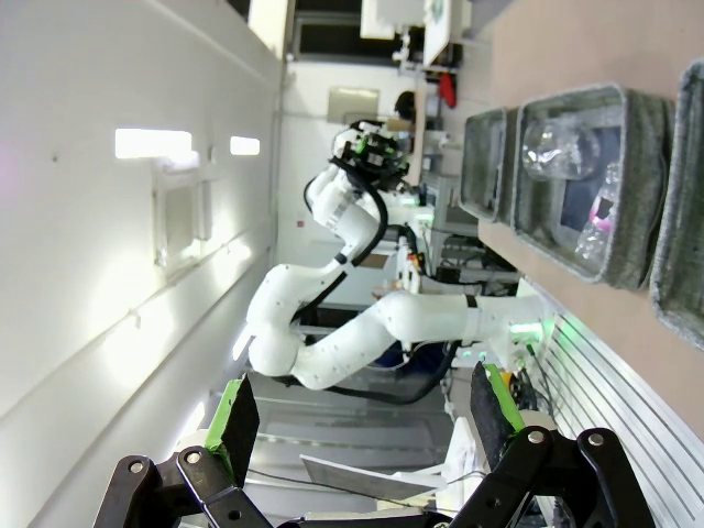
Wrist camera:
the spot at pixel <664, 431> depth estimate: 43cm
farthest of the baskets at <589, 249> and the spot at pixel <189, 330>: the spot at pixel <189, 330>
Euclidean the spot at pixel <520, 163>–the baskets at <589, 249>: 18cm
